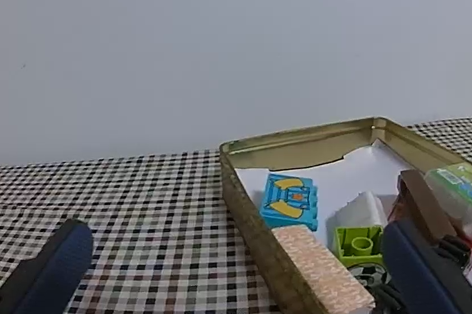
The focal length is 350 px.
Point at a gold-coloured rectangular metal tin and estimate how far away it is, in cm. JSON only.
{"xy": [302, 302], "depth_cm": 15.5}
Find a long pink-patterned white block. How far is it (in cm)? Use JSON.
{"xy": [325, 269], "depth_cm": 15.9}
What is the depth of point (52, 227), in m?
0.282
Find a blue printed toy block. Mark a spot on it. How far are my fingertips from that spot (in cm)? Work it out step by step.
Where the fingertips would meet: at (236, 210), depth ≈ 13.1 cm
Blue printed toy block: at (290, 201), depth ≈ 24.6 cm
Forward = object depth - fingertip depth = 24.6 - 13.1 = 11.5 cm
Right of the fingertips ≈ 3.9 cm
Down from the fingertips ≈ 2.4 cm
Straight-line distance = sqrt(forward^2 + right^2 + down^2) = sqrt(11.5^2 + 3.9^2 + 2.4^2) = 12.4 cm
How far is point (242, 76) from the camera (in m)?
0.425
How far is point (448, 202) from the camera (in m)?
0.213
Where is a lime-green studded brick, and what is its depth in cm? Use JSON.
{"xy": [358, 241], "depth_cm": 18.5}
